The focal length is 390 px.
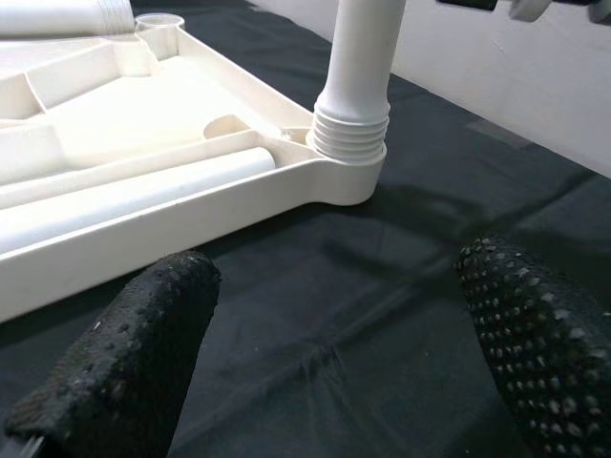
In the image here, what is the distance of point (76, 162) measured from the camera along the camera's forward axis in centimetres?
27.3

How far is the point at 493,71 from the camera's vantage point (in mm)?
430

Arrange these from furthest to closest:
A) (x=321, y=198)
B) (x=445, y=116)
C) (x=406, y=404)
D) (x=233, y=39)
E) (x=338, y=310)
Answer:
(x=233, y=39), (x=445, y=116), (x=321, y=198), (x=338, y=310), (x=406, y=404)

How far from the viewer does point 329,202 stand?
0.28 meters

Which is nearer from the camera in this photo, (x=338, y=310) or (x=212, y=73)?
(x=338, y=310)

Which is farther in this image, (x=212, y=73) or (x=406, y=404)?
(x=212, y=73)

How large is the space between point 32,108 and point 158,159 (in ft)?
0.54

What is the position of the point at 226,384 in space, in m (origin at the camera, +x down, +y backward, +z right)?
(0.072, -0.181, -0.039)

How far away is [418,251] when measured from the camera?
26.1 cm

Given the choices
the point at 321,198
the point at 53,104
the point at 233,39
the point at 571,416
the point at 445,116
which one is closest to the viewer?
the point at 571,416

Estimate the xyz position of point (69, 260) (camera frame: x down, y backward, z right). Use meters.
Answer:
(0.015, -0.187, -0.116)

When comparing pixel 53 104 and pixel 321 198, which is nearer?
pixel 321 198

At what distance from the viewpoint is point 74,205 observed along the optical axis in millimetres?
209

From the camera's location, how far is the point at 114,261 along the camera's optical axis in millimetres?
203

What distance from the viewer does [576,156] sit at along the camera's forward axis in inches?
15.52

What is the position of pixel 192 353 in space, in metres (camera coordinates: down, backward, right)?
(0.026, -0.082, -0.025)

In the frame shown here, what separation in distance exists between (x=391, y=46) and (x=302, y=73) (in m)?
0.28

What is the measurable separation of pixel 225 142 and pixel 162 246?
0.09m

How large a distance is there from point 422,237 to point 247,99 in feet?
0.69

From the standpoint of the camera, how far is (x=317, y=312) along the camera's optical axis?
21.6 cm

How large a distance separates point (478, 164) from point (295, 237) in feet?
0.68

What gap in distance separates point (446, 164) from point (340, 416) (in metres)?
0.26

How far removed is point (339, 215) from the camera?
28.3 cm
